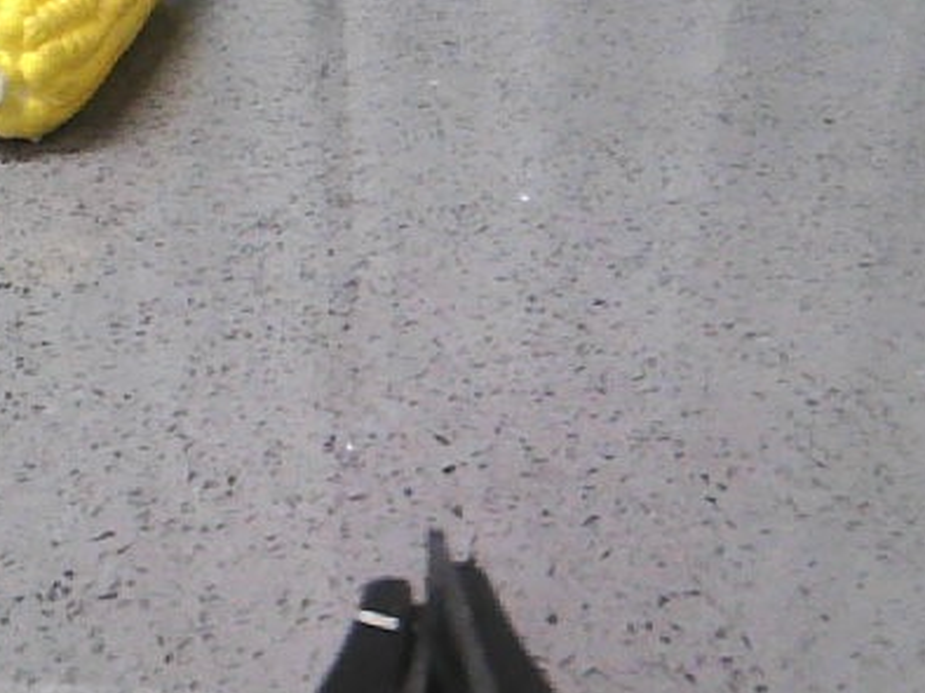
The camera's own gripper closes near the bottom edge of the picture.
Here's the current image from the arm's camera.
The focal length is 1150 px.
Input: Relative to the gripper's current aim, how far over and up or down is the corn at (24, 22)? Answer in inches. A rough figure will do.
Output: Left 4 inches; up 2 inches.
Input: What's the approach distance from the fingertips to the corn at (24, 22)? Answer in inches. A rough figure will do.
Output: 8 inches.
